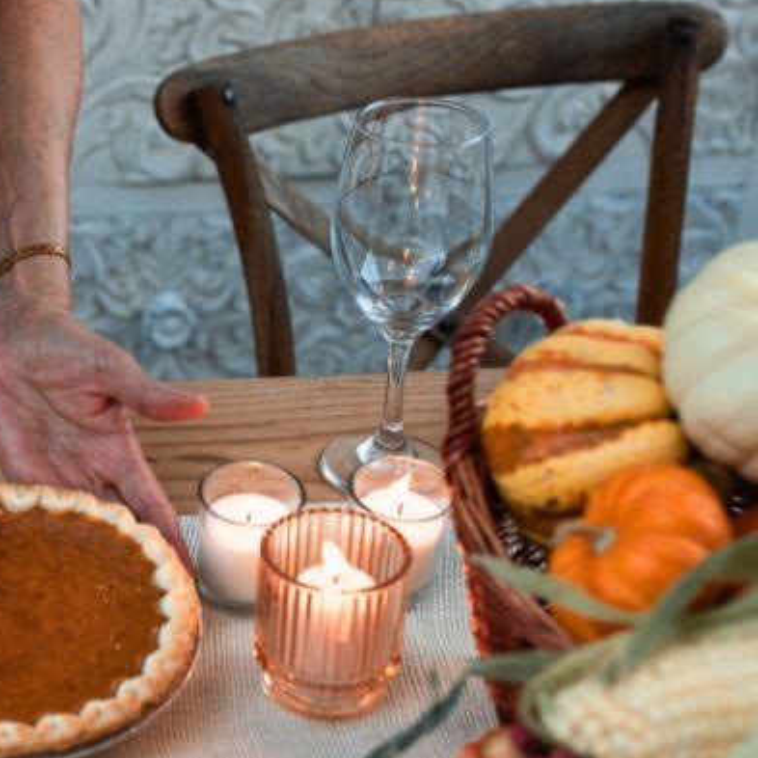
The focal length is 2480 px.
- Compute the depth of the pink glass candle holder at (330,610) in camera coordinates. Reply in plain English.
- The pink glass candle holder at (330,610) is at a depth of 1.3 m.
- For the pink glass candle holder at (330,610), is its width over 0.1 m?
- No
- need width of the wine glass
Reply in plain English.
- A grasp on the wine glass requires a jaw opening of about 0.1 m.
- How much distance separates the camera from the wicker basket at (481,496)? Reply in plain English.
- From where the picture was taken, the wicker basket at (481,496) is about 1.2 m away.
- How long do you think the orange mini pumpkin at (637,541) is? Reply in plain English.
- Physically, the orange mini pumpkin at (637,541) is about 0.1 m in length.
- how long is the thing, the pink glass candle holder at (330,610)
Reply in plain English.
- The object referred to as the pink glass candle holder at (330,610) is roughly 0.1 m long.
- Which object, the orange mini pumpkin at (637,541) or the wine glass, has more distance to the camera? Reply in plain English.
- When the orange mini pumpkin at (637,541) and the wine glass are compared by camera distance, the farther is the wine glass.
